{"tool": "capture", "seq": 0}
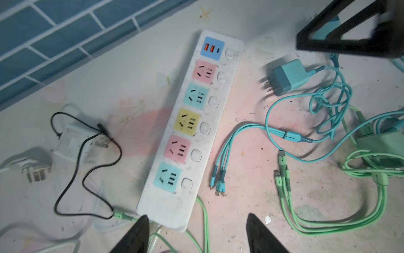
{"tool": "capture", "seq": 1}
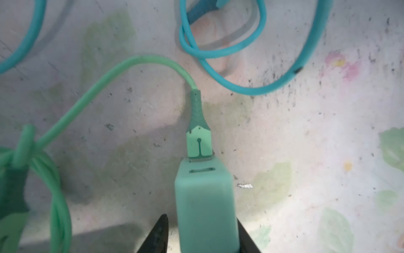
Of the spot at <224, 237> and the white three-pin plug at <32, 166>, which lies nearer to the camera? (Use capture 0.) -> spot at <224, 237>
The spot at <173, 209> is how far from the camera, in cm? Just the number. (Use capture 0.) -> 20.5
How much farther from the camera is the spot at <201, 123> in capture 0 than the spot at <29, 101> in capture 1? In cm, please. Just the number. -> 13.4
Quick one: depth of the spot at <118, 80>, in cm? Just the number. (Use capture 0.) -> 28.2
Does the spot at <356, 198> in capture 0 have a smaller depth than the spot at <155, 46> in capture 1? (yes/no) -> no
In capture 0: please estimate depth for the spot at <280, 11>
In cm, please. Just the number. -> 27.5
